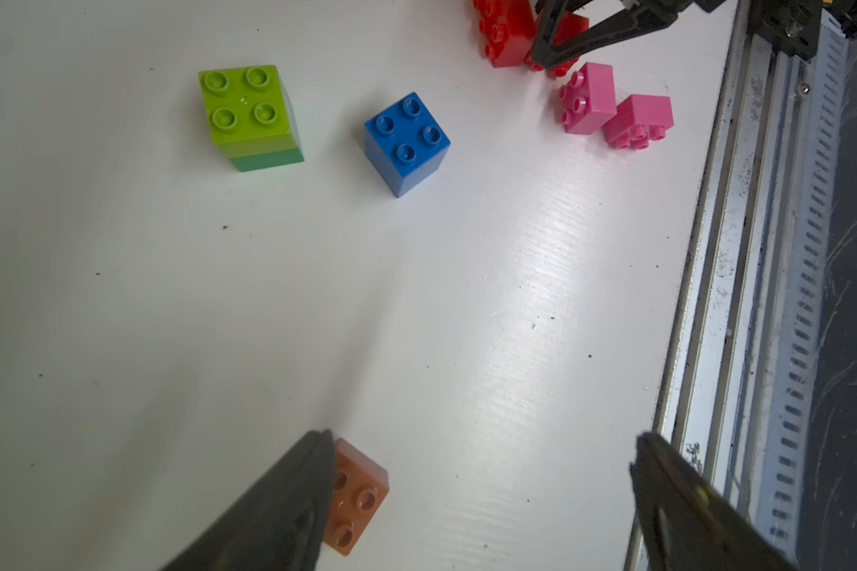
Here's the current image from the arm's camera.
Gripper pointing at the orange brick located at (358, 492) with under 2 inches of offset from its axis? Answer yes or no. no
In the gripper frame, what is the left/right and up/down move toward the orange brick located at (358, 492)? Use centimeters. left: 5.6 centimeters, down: 8.4 centimeters
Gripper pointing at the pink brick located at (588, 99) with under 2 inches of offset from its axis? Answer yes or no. no
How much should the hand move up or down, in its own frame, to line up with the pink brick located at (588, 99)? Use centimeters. up: 5.4 centimeters
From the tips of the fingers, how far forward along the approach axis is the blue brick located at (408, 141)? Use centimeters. 12.6 centimeters
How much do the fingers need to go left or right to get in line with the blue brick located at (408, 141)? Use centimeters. left: 3.7 centimeters
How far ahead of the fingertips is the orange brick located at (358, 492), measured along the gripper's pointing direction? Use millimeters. 40 millimeters
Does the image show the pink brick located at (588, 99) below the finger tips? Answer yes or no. no
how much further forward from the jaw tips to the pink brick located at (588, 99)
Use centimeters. 18.4 centimeters
